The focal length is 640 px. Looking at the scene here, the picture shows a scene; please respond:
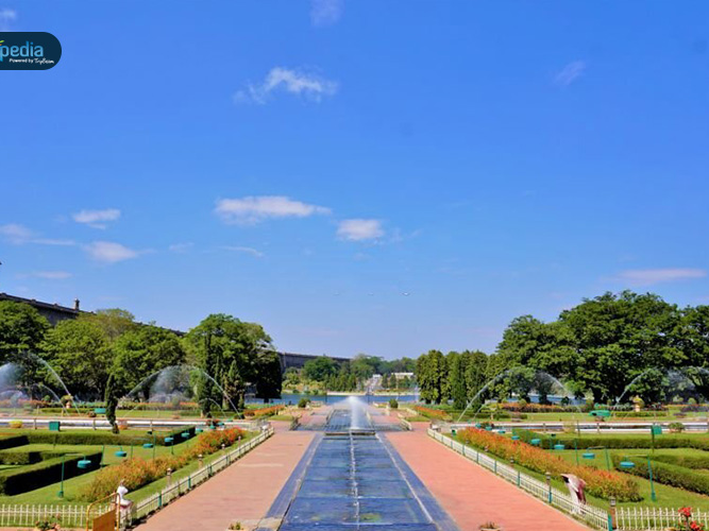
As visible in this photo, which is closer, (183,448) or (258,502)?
(258,502)

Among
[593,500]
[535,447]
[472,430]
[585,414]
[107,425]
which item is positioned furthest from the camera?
[585,414]

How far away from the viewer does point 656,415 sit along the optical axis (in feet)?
222

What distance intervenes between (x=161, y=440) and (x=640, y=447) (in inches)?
1265

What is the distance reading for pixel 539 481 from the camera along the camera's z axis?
1104 inches

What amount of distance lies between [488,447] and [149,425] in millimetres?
31937

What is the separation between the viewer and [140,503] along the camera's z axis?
21536 mm

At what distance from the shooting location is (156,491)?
25.3 meters

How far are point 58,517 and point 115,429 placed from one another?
91.4ft

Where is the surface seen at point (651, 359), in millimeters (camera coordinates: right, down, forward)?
(36520, 11604, 80252)

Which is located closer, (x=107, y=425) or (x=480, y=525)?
(x=480, y=525)

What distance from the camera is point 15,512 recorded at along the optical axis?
20.4 metres

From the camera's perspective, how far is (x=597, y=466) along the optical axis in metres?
34.9

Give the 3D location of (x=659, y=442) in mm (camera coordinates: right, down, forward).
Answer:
(20676, 12015, 44189)

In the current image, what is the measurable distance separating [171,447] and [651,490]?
28.0m

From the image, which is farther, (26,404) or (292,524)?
(26,404)

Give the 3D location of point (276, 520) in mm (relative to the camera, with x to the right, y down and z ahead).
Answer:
(-2541, 8346, 20778)

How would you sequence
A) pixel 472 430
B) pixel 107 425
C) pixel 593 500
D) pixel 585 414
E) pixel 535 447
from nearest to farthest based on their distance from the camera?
pixel 593 500, pixel 535 447, pixel 472 430, pixel 107 425, pixel 585 414

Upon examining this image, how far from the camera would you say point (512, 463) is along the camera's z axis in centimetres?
3381

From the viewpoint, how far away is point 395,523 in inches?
824

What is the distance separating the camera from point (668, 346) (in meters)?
80.9

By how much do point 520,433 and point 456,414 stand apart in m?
26.2

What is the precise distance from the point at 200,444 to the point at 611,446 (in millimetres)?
27042
